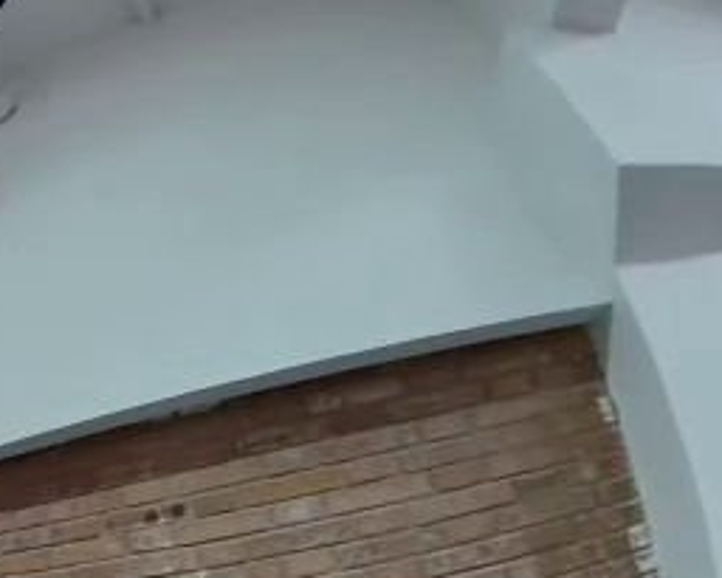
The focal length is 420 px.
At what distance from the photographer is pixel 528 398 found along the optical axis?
0.932m

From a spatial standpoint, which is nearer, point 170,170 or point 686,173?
point 686,173

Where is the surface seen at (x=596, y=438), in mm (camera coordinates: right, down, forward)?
(552, 313, 877)

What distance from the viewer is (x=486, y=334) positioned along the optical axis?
907 millimetres

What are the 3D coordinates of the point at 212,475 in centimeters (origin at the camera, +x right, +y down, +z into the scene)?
(-34.1, 40.5, 86.7)

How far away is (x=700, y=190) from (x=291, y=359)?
0.969m

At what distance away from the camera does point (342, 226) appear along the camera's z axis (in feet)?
3.340

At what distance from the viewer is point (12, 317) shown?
969mm

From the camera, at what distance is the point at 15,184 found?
1229 mm

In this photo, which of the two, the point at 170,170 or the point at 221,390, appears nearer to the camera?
the point at 221,390

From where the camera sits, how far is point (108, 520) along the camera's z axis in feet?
2.679

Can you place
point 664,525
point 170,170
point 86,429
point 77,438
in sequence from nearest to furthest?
point 664,525 → point 86,429 → point 77,438 → point 170,170

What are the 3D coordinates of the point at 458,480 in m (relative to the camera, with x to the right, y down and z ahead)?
(0.216, 0.401, 0.841)

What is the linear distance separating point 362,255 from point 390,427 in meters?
0.387

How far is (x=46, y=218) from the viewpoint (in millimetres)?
1127

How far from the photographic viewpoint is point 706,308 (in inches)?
32.72

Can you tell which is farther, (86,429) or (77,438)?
(77,438)

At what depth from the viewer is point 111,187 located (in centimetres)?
115.2

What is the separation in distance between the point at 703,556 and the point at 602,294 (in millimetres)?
591

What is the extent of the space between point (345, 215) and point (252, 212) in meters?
0.224

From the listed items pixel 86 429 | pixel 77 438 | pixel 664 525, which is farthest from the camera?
pixel 77 438

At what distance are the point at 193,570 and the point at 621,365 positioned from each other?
1.079 metres

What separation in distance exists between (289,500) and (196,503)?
0.221 m
